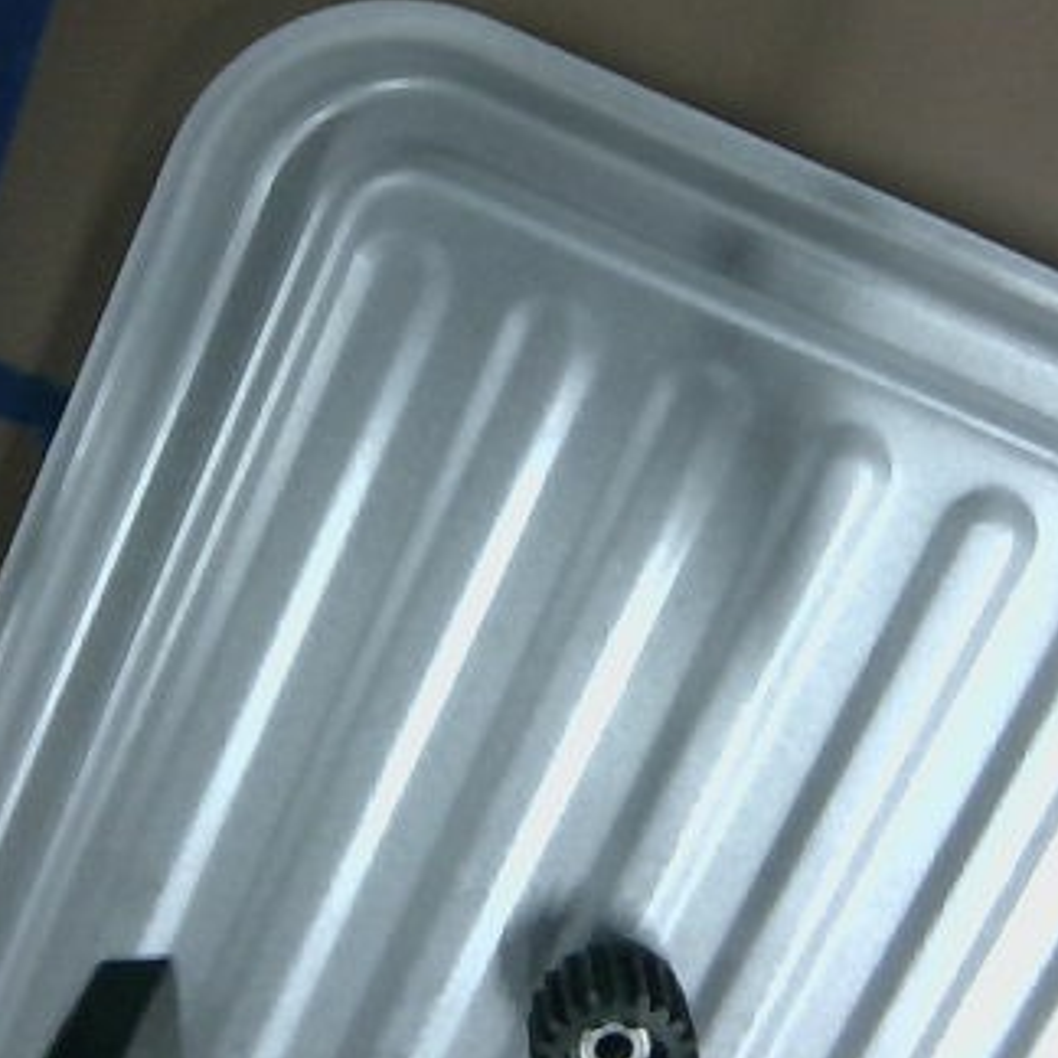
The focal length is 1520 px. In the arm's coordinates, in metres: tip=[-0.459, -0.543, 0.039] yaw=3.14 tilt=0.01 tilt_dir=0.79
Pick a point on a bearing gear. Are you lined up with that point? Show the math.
Bearing gear: pixel (612, 1026)
Going straight down, the gripper lands at: (614, 843)
Gap right in the picture ≈ -0.001 m
Gap up in the picture ≈ -0.021 m
Picture right, in the arm's axes = (cos(yaw), sin(yaw)) = (cos(3.14), sin(3.14)) = (-1.000, 0.002)
Picture up, in the arm's axes = (-sin(yaw), cos(yaw)) = (-0.002, -1.000)
Move = gap right * picture right + gap up * picture up = -0.001 * (-1.000, 0.002) + (-0.021) * (-0.002, -1.000) = (0.001, 0.021) m
Target = tip + move = (-0.459, -0.543) + (0.001, 0.021) = (-0.458, -0.522) m
Length of the move = sqrt(0.001^2 + 0.021^2) = 0.021 m
Lined up (within 0.02 m)? 0.021 >= 0.02, so no
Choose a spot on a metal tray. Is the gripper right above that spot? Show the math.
Metal tray: pixel (582, 520)
Going straight down, the gripper lands at: (614, 843)
Gap right in the picture ≈ -0.003 m
Gap up in the picture ≈ 0.044 m
Picture right, in the arm's axes = (cos(yaw), sin(yaw)) = (cos(3.14), sin(3.14)) = (-1.000, 0.002)
Picture up, in the arm's axes = (-sin(yaw), cos(yaw)) = (-0.002, -1.000)
Move = gap right * picture right + gap up * picture up = -0.003 * (-1.000, 0.002) + 0.044 * (-0.002, -1.000) = (0.003, -0.044) m
Target = tip + move = (-0.459, -0.543) + (0.003, -0.044) = (-0.456, -0.587) m
Length of the move = sqrt(0.003^2 + (-0.044)^2) = 0.044 m
Lined up (within 0.02 m)? 0.044 >= 0.02, so no
